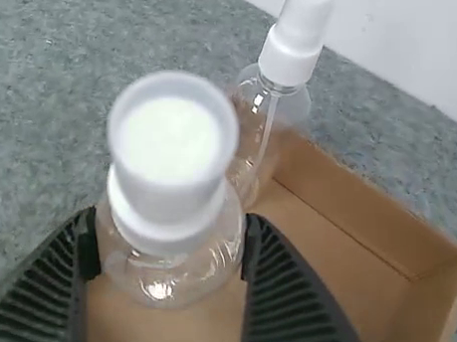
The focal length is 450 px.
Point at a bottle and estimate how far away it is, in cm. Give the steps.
Location: (269, 93)
Edges: (240, 72), (309, 111)
Apparent span = √((309 − 240)² + (111 − 72)²) = 79 px
True span ≈ 3.7 cm
Distance = focal length × true span / apparent span = 450 × 3.7 / 79 = 21.1 cm
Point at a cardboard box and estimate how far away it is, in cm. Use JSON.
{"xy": [397, 276], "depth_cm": 26.0}
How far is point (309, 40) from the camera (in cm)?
16.8
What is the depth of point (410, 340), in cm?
21.4
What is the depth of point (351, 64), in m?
0.36
